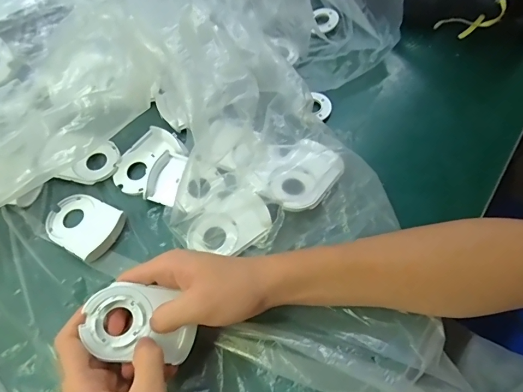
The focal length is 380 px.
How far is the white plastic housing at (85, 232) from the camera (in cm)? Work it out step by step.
Endpoints: (57, 204), (115, 241)
True size ~ 7.0 cm
Size in pixels = sqrt((115 - 57)**2 + (241 - 204)**2) = 69 px
Distance from the camera = focal length * true size / size in pixels = 380 * 7.0 / 69 = 38.6 cm
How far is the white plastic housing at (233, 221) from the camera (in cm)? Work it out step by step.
Endpoints: (190, 248), (259, 196)
True size ~ 8.5 cm
Size in pixels = sqrt((259 - 190)**2 + (248 - 196)**2) = 86 px
Distance from the camera = focal length * true size / size in pixels = 380 * 8.5 / 86 = 37.6 cm
